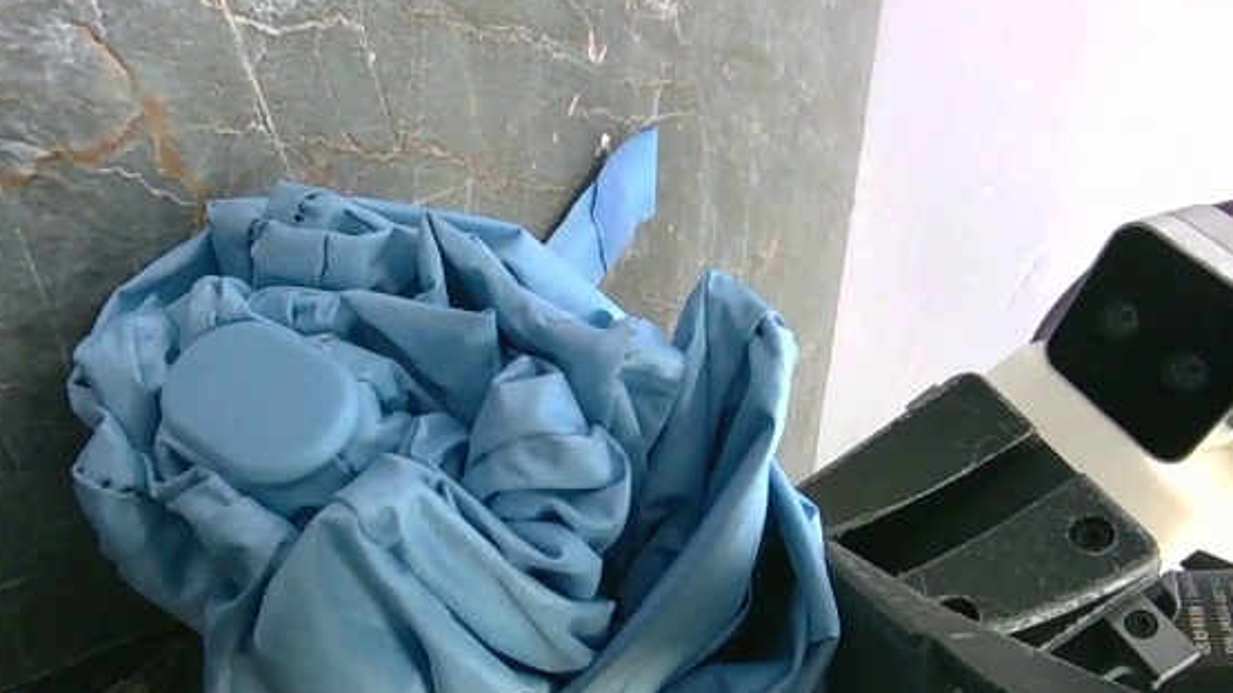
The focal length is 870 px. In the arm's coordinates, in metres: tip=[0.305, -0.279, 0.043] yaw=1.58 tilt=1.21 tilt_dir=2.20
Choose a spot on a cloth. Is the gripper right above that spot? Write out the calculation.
Cloth: at (525, 591)
Spot straight below the gripper: (368, 535)
Offset right in the image: about -0.052 m (measured in the arm's xy plane; from this camera angle, the point appears right of the landing spot)
Offset up in the image: about 0.023 m (measured in the arm's xy plane; from this camera angle, the point appears below the landing spot)
Image right, in the arm's axes = (cos(yaw), sin(yaw)) = (cos(1.58), sin(1.58)) = (-0.009, 1.000)
Image up, in the arm's axes = (-sin(yaw), cos(yaw)) = (-1.000, -0.009)
Move = offset right * image right + offset up * image up = -0.052 * (-0.009, 1.000) + 0.023 * (-1.000, -0.009) = (-0.023, -0.052) m
Goal = tip + move = (0.305, -0.279) + (-0.023, -0.052) = (0.282, -0.331) m
Length of the move = sqrt((-0.023)^2 + (-0.052)^2) = 0.057 m
Lined up (within 0.02 m)? 0.057 >= 0.02, so no
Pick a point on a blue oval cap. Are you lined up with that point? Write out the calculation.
Blue oval cap: at (254, 398)
Spot straight below the gripper: (368, 535)
Offset right in the image: about -0.060 m
Offset up in the image: about 0.043 m
Image right, in the arm's axes = (cos(yaw), sin(yaw)) = (cos(1.58), sin(1.58)) = (-0.009, 1.000)
Image up, in the arm's axes = (-sin(yaw), cos(yaw)) = (-1.000, -0.009)
Move = offset right * image right + offset up * image up = -0.060 * (-0.009, 1.000) + 0.043 * (-1.000, -0.009) = (-0.042, -0.060) m
Goal = tip + move = (0.305, -0.279) + (-0.042, -0.060) = (0.263, -0.339) m
Length of the move = sqrt((-0.042)^2 + (-0.060)^2) = 0.073 m
Lined up (within 0.02 m)? 0.073 >= 0.02, so no
